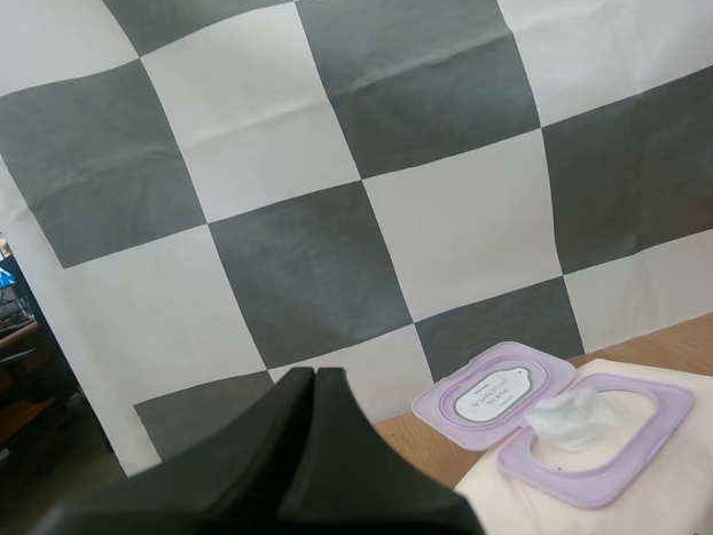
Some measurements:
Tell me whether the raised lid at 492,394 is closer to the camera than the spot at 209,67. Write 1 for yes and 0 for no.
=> 1
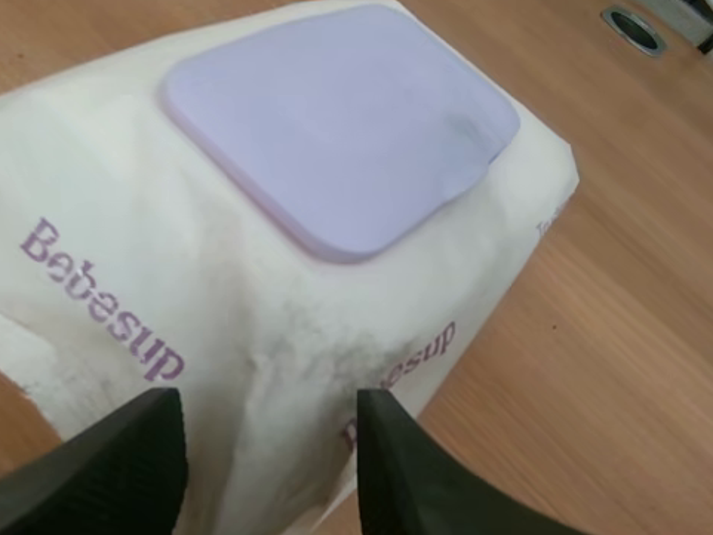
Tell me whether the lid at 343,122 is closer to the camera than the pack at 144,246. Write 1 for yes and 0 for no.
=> 0
